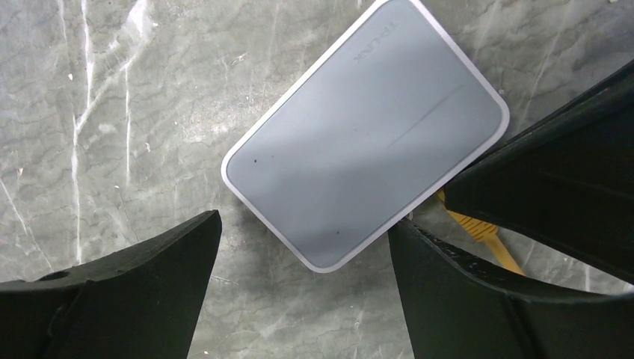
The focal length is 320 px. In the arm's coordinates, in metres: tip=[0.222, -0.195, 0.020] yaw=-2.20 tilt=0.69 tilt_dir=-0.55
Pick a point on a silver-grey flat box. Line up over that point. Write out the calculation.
Silver-grey flat box: pixel (366, 143)
Going straight down, the gripper lands at: (302, 219)
Error right in the picture ≈ 0.027 m
Error up in the picture ≈ 0.037 m
Picture right, in the arm's axes = (cos(yaw), sin(yaw)) = (cos(-2.20), sin(-2.20)) = (-0.589, -0.808)
Picture up, in the arm's axes = (-sin(yaw), cos(yaw)) = (0.808, -0.589)
Move = error right × picture right + error up × picture up = 0.027 × (-0.589, -0.808) + 0.037 × (0.808, -0.589) = (0.014, -0.044) m
New position = tip + move = (0.222, -0.195) + (0.014, -0.044) = (0.236, -0.239) m
Length of the move = √(0.014² + (-0.044)²) = 0.046 m
Lined up already (within 0.02 m)? 0.046 ≥ 0.02, so no
